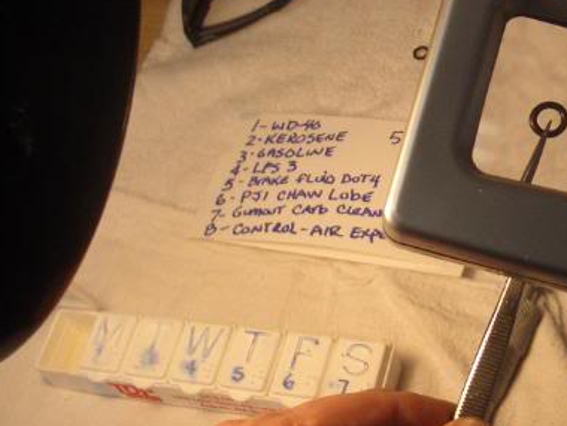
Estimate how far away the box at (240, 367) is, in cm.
49.3
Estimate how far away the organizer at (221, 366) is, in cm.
49.3
